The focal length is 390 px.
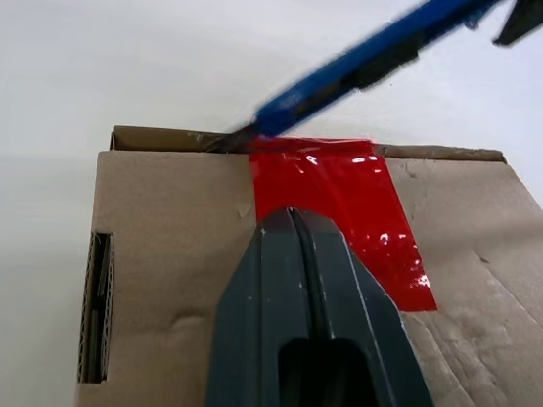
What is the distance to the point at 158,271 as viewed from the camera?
90 mm

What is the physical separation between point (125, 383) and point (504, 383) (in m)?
0.087

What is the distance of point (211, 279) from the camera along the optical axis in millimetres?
92

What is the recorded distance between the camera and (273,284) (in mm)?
65

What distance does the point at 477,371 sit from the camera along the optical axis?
0.095 metres

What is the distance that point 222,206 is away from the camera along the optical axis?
0.341 feet

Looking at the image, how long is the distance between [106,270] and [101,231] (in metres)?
0.010

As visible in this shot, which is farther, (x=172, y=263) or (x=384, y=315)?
(x=172, y=263)

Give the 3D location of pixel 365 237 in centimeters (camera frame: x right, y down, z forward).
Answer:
(2.6, 0.9, 10.8)

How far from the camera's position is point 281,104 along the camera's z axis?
10.9 cm

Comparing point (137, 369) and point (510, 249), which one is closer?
point (137, 369)

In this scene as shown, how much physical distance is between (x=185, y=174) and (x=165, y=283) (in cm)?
3.1

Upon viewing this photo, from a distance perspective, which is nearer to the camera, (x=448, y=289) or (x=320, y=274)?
(x=320, y=274)

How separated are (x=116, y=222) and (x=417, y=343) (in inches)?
3.09

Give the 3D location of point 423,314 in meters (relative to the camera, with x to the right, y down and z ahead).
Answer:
(0.039, 0.029, 0.101)

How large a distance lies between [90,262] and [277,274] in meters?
0.047

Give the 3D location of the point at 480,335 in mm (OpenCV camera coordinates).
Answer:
(55, 35, 102)

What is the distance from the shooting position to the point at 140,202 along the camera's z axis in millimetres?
98

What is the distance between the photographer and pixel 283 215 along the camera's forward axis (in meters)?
0.088

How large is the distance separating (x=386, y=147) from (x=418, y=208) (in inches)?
1.01

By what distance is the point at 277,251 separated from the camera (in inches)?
2.85
